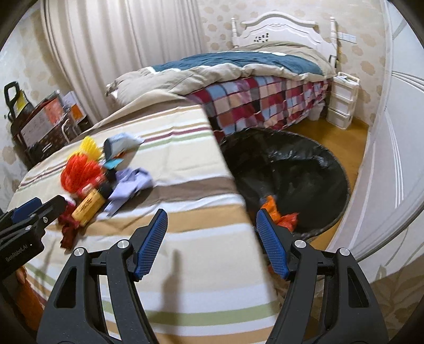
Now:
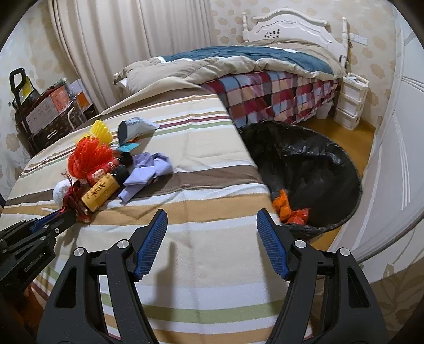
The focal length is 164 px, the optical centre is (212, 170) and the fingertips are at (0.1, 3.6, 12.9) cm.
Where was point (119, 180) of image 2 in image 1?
[104, 196]
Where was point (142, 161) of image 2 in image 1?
[124, 177]
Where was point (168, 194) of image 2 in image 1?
[148, 206]
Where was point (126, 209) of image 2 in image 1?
[112, 221]
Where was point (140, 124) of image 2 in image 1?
[125, 139]
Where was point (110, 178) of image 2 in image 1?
[96, 194]
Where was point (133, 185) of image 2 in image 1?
[117, 200]
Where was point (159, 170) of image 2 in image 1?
[140, 185]
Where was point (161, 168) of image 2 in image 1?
[142, 183]
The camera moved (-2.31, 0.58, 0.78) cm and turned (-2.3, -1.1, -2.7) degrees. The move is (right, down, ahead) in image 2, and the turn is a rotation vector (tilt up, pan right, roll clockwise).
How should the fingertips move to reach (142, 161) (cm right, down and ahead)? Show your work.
In image 1: (124, 177)
Lens distortion: too large to triangulate
Estimated depth ≈ 17.2 cm
Right of the camera ≈ -7.9 cm
Down from the camera ≈ -1.0 cm
Offset = (right, down, depth) − fingertips = (-7.9, -1.0, 17.2) − (0.1, 3.6, 12.9) = (-8.0, -4.6, 4.3) cm
If I closed now, would that point be between the fingertips? no
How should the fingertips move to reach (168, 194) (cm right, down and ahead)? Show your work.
In image 1: (148, 206)
Lens distortion: too large to triangulate
Estimated depth ≈ 16.1 cm
Right of the camera ≈ -4.5 cm
Down from the camera ≈ 2.4 cm
Offset = (right, down, depth) − fingertips = (-4.5, 2.4, 16.1) − (0.1, 3.6, 12.9) = (-4.6, -1.2, 3.2) cm
If I closed now, would that point be between the fingertips? no
